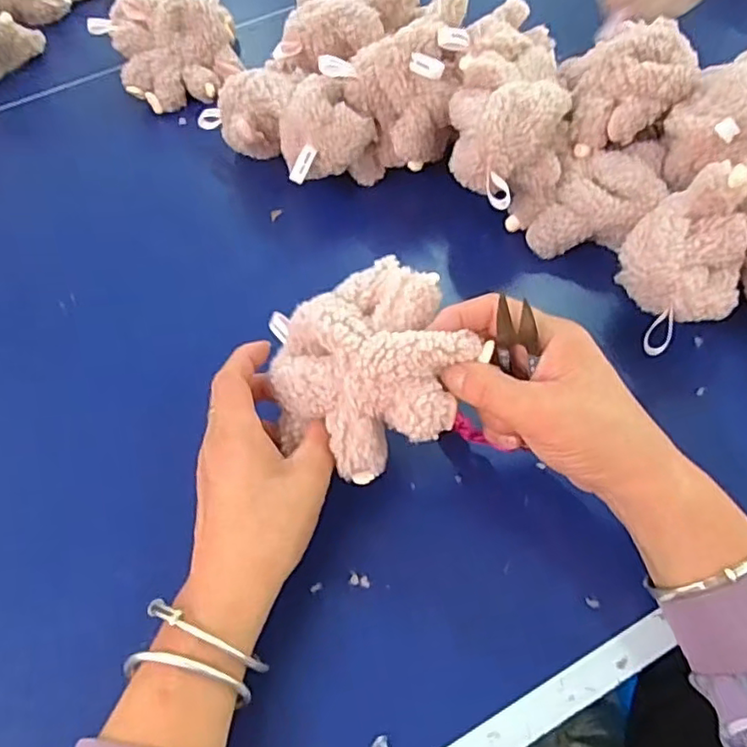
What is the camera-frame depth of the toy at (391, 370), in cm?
35.7
